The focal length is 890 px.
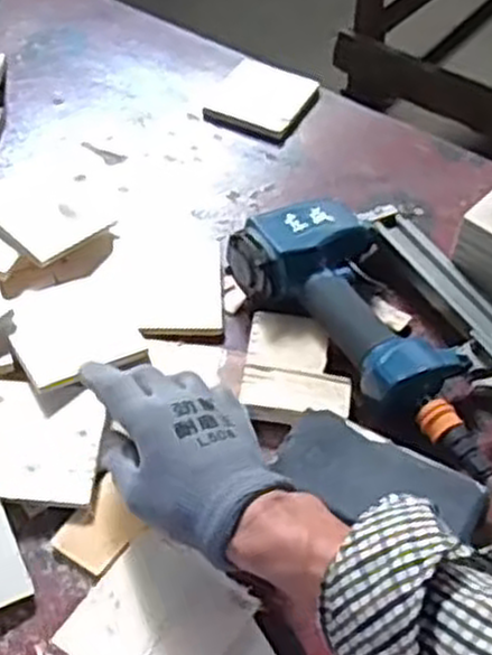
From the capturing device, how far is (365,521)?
0.456 metres

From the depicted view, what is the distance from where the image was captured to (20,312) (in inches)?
26.19

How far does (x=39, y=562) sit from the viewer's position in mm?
583

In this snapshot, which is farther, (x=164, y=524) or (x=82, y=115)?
(x=82, y=115)

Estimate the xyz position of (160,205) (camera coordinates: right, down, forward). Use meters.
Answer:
(-0.075, -0.107, 0.784)

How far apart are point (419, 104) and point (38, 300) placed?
129.8cm

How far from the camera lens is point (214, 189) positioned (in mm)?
806

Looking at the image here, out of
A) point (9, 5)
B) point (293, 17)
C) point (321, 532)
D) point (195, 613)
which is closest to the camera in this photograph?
point (321, 532)

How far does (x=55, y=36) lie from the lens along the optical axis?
0.949 meters

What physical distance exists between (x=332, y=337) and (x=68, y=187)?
276mm

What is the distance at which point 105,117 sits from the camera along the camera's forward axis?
87.0 centimetres

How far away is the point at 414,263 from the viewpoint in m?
0.718

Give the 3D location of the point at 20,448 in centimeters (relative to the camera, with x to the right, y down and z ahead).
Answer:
(-15.9, 8.5, 61.8)

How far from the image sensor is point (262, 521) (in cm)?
48.4

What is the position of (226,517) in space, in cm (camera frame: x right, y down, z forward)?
(-1.1, 10.6, 49.2)

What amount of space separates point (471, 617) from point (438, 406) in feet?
0.739

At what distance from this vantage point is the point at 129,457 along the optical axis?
1.760 feet

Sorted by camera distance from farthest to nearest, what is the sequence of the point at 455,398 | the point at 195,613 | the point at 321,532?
the point at 455,398 > the point at 195,613 > the point at 321,532

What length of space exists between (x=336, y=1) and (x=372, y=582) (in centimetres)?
149.4

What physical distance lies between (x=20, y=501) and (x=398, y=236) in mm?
365

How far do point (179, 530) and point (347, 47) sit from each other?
1436 mm

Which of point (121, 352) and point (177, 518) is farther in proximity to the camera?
point (121, 352)

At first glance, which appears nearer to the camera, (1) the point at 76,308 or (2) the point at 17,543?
(2) the point at 17,543
